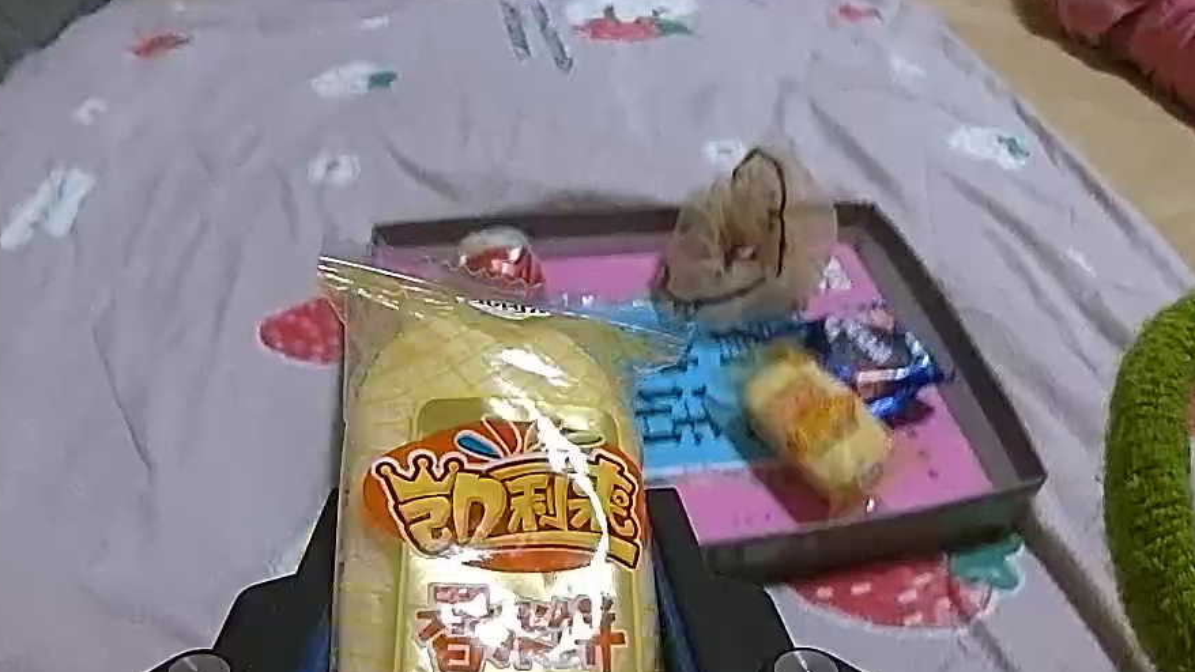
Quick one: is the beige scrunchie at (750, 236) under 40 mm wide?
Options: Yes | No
No
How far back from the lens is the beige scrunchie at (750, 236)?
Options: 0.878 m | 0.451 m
0.451 m
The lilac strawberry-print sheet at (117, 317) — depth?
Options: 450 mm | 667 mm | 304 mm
450 mm
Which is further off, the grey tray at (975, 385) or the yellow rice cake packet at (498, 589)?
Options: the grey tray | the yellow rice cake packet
the grey tray
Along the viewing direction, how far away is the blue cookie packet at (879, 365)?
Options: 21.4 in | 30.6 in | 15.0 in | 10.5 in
15.0 in
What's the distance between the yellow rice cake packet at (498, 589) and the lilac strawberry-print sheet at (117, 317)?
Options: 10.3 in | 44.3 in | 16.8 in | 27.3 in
16.8 in
